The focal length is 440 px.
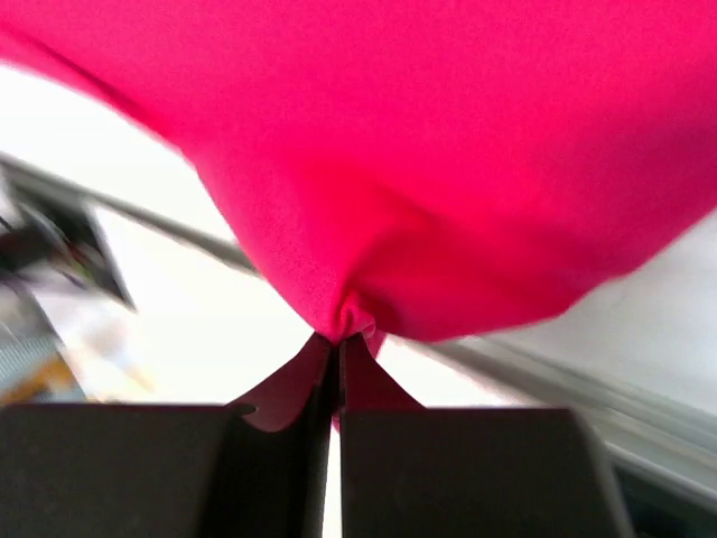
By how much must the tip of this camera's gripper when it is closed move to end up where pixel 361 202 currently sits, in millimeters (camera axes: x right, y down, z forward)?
(7, -48, 37)

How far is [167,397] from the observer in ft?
1.824

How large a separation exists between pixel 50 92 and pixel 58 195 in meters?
0.128

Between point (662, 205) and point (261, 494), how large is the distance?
15.6 cm

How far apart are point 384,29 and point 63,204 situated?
1.427 ft

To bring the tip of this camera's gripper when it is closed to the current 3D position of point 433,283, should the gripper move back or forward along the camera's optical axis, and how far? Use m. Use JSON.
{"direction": "forward", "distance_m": 0.042}

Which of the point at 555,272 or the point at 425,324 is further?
the point at 425,324

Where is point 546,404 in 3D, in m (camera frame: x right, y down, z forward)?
(0.095, 0.065, 0.221)

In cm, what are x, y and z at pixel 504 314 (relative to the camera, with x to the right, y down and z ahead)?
(6.5, 1.7, 19.5)

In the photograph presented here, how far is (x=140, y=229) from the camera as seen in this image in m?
0.375

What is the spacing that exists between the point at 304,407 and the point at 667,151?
0.135 metres

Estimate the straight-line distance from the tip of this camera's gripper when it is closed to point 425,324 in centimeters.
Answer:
6.7

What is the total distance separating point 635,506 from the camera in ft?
0.709

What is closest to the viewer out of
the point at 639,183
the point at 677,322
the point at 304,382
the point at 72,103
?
the point at 304,382

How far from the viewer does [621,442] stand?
0.679 ft

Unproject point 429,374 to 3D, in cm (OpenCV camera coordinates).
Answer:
(4.1, 5.8, 25.7)

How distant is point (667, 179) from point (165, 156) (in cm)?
29.6

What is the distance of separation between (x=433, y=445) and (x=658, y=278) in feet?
0.555

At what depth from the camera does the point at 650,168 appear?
139mm

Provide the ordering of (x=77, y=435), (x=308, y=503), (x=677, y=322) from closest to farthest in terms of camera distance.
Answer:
(x=77, y=435) < (x=308, y=503) < (x=677, y=322)

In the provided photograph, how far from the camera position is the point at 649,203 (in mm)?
146

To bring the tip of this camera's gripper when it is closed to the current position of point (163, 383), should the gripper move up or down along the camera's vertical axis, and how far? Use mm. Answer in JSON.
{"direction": "down", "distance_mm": 117}

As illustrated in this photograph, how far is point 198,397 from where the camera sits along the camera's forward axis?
49.1 centimetres

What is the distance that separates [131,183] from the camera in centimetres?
35.6

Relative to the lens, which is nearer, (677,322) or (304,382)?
(304,382)

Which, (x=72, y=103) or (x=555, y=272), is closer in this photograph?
(x=555, y=272)

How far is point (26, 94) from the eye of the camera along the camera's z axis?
0.389 meters
